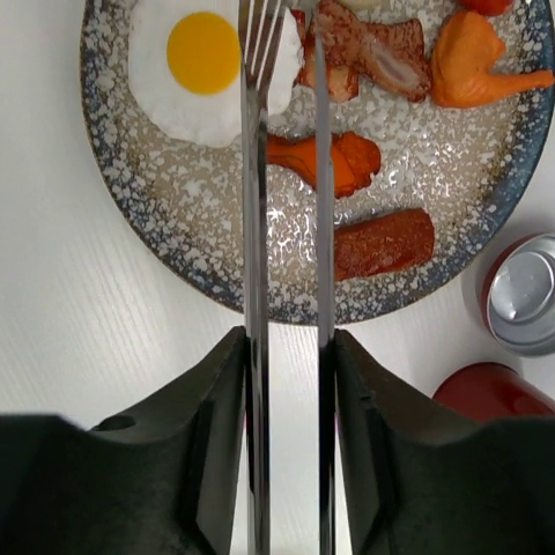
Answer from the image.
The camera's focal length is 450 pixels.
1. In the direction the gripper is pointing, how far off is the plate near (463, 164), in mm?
Approx. 163 millimeters.
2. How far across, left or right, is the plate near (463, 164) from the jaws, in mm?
Right: 106 millimeters.
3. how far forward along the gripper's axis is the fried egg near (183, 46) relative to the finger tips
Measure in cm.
Approx. 15.8 centimeters.
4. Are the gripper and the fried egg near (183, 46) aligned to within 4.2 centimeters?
Nope.
